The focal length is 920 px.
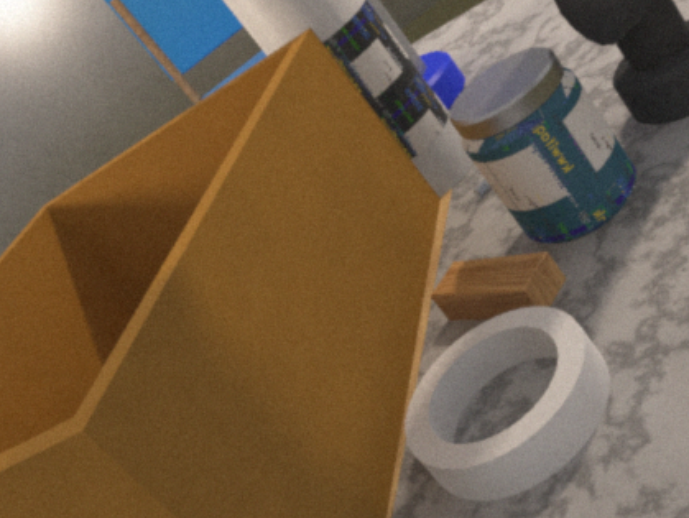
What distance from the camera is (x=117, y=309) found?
80.2cm

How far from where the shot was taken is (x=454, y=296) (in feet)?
1.82

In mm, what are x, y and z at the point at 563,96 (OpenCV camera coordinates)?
(125, -93, 520)

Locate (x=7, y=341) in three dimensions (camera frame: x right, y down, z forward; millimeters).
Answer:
(-251, 61, 694)

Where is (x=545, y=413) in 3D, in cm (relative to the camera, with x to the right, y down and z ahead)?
(9.1, 7.0, 42.1)

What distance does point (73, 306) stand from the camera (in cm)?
76.2

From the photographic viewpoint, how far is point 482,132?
0.53 meters

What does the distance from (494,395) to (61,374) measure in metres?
0.38

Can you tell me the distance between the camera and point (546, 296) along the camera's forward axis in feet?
1.71

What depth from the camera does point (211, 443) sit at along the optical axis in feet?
1.29

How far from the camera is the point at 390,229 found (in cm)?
62.5

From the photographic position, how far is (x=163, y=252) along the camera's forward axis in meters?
0.79

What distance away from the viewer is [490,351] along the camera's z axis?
1.643 ft
